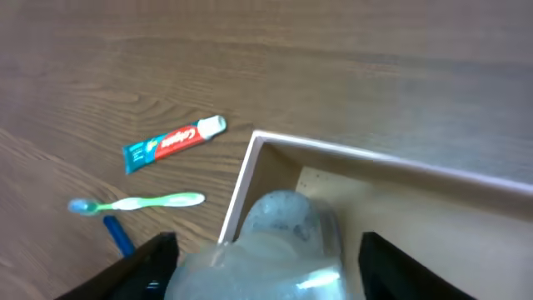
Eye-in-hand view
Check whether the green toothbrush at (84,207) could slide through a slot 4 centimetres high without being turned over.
Yes.
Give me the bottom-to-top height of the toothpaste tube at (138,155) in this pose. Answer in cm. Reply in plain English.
Its top is 2.0 centimetres up.
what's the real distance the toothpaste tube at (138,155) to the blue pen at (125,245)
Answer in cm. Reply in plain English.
Approximately 10.3 centimetres.
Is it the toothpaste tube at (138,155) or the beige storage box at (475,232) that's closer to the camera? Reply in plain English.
I'd say the beige storage box.
